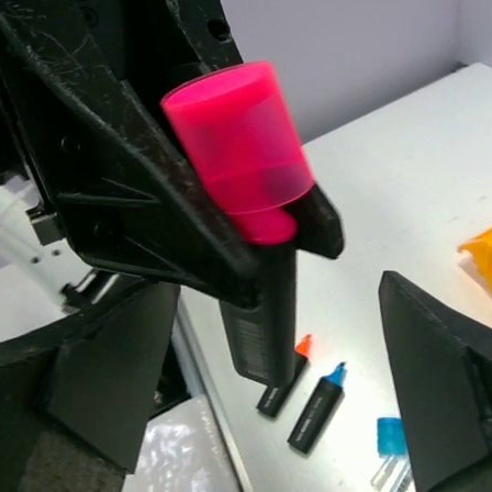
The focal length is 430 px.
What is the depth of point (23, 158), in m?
0.137
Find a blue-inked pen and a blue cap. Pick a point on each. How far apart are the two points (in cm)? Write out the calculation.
Blue-inked pen: at (319, 410), depth ≈ 43.4 cm
Blue cap: at (389, 426), depth ≈ 41.4 cm
Offset across the image ≈ 6.7 cm
Depth offset = 43.4 − 41.4 = 2.0 cm
Distance = √(offset across the image² + depth offset²) = √(6.7² + 2.0²) = 7.0 cm
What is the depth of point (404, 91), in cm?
89.4
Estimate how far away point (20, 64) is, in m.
0.122
